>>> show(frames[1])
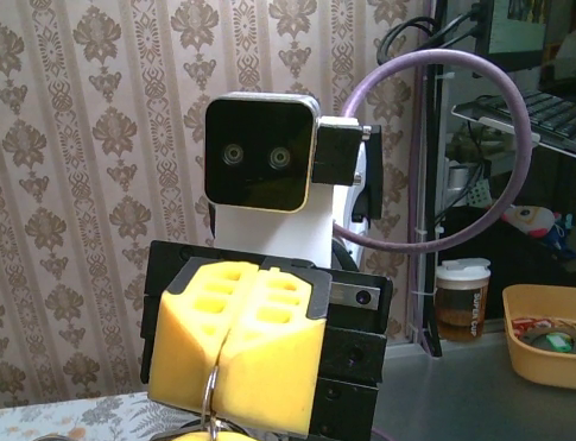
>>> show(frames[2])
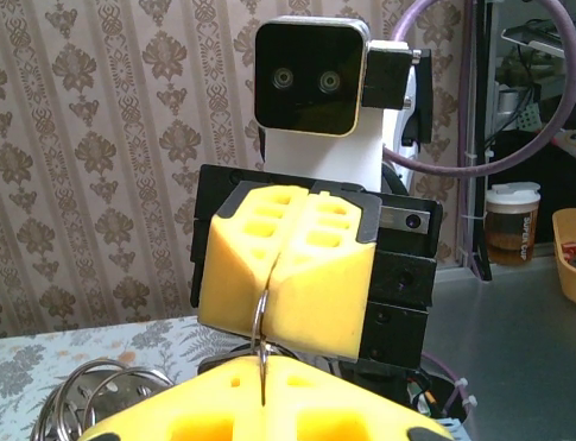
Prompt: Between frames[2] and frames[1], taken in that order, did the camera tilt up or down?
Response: Up.

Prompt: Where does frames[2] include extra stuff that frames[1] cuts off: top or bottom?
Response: Bottom.

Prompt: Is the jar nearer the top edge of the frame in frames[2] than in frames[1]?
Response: Yes.

